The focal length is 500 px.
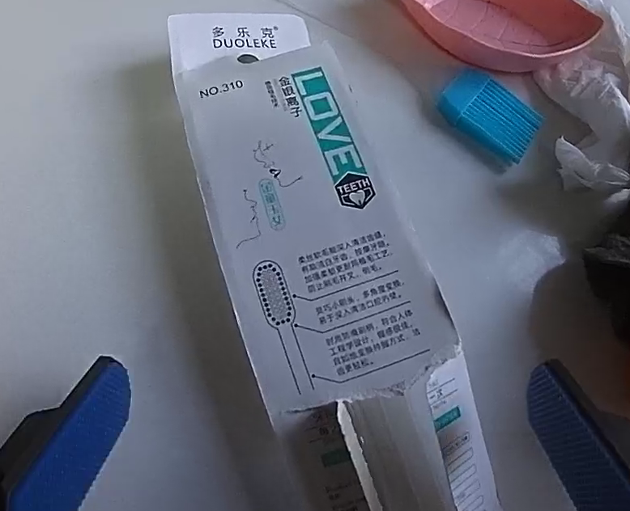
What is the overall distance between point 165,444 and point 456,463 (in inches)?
3.16

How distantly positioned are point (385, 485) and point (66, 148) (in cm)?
14.7

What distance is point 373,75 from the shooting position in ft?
0.590

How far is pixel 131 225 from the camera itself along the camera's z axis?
0.149 meters

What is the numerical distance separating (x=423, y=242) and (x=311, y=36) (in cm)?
9.3

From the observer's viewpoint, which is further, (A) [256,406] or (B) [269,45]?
(B) [269,45]

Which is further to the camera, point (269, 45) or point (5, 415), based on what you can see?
point (269, 45)

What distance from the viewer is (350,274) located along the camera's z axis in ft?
0.427

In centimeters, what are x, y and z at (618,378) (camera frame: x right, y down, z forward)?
(10.9, 4.7, 15.1)

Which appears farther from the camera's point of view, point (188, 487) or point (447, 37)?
point (447, 37)

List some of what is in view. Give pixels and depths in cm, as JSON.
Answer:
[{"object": "torn white toothbrush package", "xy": [329, 247], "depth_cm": 13.2}]

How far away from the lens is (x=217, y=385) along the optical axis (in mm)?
137

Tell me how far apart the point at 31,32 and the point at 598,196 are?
24.6 centimetres

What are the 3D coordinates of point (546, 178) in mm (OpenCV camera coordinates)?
(89, -29, 174)

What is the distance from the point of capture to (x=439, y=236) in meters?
0.161

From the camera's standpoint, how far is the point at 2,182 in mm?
148

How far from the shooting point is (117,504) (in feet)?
0.400

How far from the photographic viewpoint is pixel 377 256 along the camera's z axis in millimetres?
132
